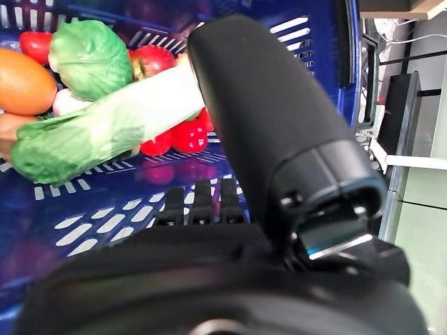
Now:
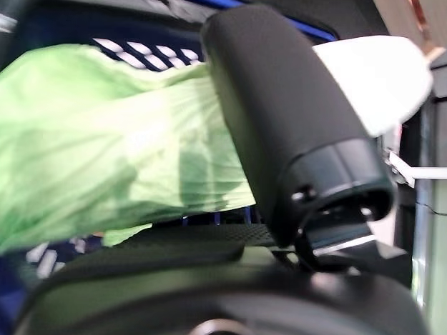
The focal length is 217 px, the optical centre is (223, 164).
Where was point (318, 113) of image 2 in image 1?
moved
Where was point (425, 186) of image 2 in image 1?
[396, 172]
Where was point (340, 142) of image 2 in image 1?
moved
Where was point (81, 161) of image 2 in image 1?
out of view
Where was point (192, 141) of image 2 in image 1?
out of view
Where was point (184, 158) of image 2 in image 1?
out of view
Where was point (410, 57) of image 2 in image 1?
out of view
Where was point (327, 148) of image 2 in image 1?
moved
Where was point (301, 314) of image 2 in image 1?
on the gripper
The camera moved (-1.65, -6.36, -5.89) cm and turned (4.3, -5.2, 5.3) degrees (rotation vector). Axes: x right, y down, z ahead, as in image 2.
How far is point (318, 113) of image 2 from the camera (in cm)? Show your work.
In image 1: it moved, so can't triangulate
Estimated depth ~ 5.3 cm
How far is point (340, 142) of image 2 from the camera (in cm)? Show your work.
In image 1: it moved, so can't triangulate
Estimated depth ~ 4.9 cm
